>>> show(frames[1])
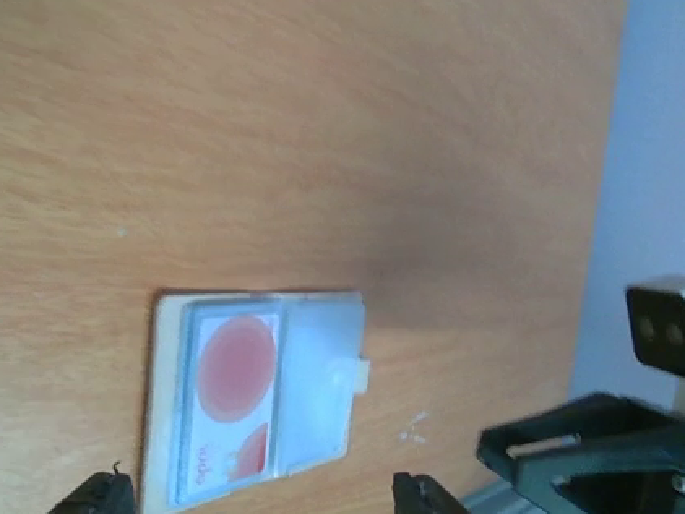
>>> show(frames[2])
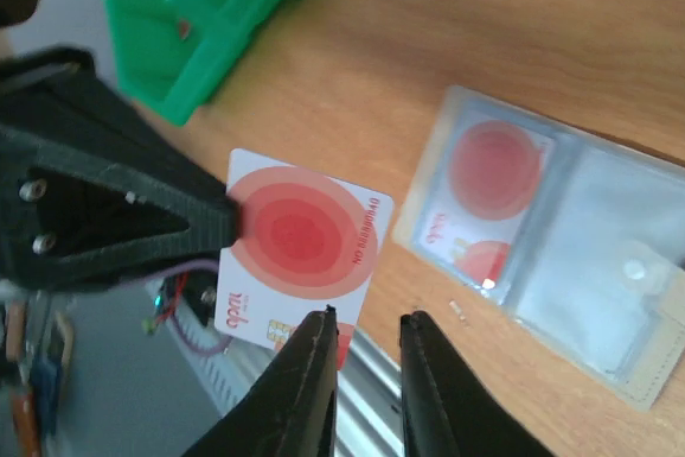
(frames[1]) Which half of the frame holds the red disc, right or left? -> left
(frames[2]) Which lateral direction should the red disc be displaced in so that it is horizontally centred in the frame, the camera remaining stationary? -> left
